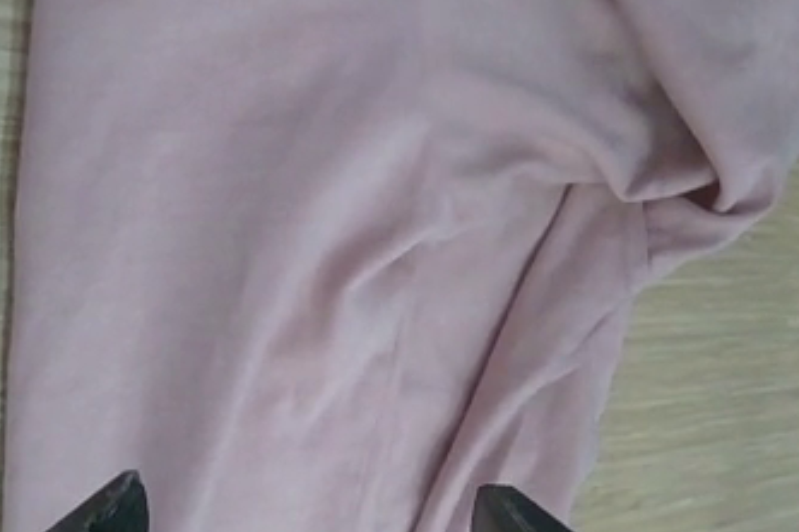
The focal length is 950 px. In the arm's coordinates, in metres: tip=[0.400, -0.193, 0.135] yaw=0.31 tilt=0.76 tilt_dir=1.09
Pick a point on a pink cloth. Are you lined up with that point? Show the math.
Pink cloth: pixel (407, 75)
Where the gripper would land if lowered straight down: (60, 313)
Error right in the image: about 0.101 m
Error up in the image: about 0.055 m
Image right, in the arm's axes = (cos(yaw), sin(yaw)) = (cos(0.31), sin(0.31)) = (0.952, 0.305)
Image up, in the arm's axes = (-sin(yaw), cos(yaw)) = (-0.305, 0.952)
Move = error right * image right + error up * image up = 0.101 * (0.952, 0.305) + 0.055 * (-0.305, 0.952) = (0.079, 0.083) m
Target = tip + move = (0.400, -0.193) + (0.079, 0.083) = (0.479, -0.110) m
Length of the move = sqrt(0.079^2 + 0.083^2) = 0.115 m
Lined up (within 0.02 m)? 0.115 >= 0.02, so no
